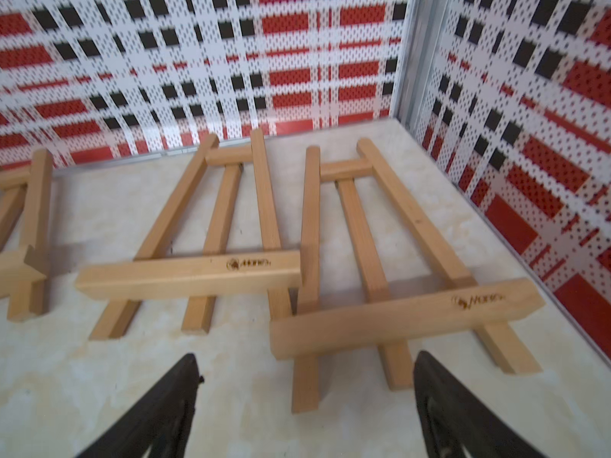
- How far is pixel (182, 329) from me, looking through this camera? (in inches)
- 8.7in
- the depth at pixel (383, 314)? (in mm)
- 184mm
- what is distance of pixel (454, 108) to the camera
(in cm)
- 37.1cm
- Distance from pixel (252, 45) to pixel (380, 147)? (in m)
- 0.243m
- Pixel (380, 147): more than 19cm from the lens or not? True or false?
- true
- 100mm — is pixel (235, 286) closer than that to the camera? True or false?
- false
